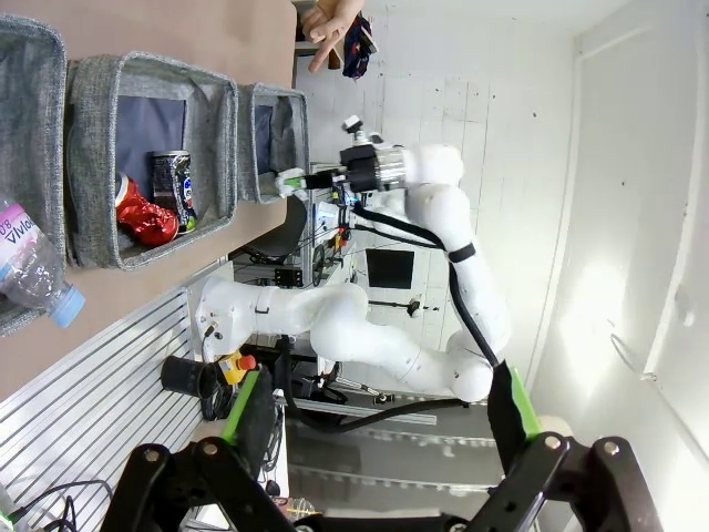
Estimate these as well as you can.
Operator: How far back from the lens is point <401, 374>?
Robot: 0.85 meters
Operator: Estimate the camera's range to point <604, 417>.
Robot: 2.46 meters
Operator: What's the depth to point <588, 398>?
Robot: 2.74 meters
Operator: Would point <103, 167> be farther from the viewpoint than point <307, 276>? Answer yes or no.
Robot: no
